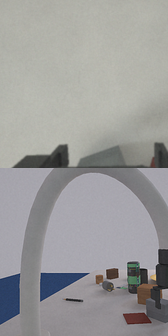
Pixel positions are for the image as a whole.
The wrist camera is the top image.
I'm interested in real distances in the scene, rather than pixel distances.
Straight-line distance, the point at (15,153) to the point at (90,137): 7.8cm.
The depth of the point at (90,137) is 19.5cm.
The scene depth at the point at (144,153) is 18.7cm.
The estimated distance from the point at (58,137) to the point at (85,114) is 3.6cm.
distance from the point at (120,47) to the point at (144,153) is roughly 10.5cm
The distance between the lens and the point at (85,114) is 19.4cm.
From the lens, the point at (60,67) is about 19.5cm away.
